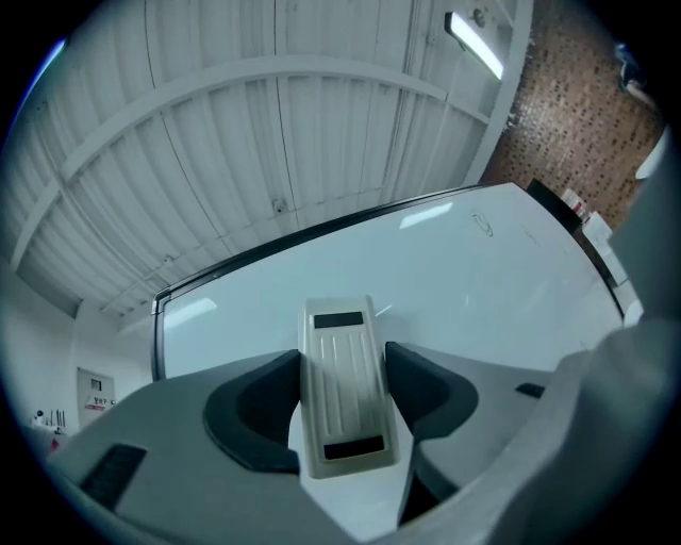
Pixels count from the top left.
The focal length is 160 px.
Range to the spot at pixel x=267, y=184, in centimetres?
Roughly 112.7 cm from the viewpoint.

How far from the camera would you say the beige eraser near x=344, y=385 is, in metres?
0.074 m from the camera.

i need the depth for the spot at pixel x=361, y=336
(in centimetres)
Roughly 8.8 cm from the viewpoint.

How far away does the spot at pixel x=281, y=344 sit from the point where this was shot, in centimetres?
Estimated at 11.6 cm.

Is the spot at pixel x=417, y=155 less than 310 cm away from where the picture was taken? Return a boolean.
true

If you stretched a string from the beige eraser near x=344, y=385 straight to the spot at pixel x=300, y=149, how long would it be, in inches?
About 55.7 in.

